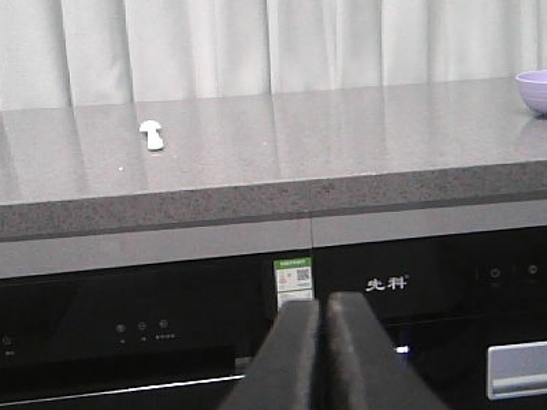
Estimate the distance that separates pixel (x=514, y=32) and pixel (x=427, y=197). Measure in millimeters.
Roughly 751 millimeters in a straight line.

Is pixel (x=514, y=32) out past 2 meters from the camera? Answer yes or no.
No

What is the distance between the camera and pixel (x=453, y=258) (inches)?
Depth: 32.0 inches.

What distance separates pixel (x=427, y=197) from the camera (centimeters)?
I'd estimate 77.2 centimeters.

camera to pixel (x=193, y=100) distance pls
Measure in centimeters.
Looks like 133.3 centimeters.

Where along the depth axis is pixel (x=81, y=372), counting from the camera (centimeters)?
Maybe 82.9 centimeters.

